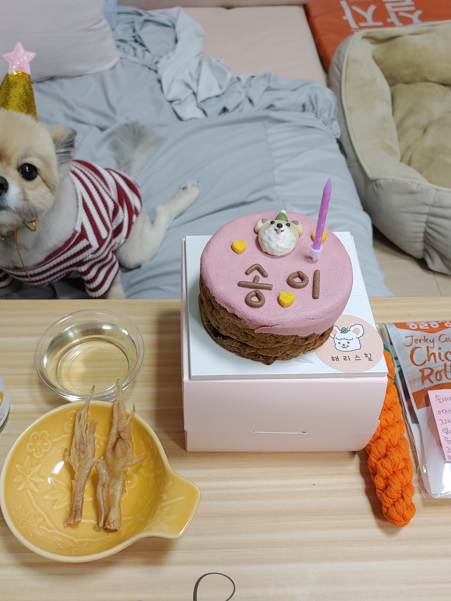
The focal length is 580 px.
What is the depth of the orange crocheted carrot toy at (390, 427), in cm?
52.2
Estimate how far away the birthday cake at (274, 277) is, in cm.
43.8
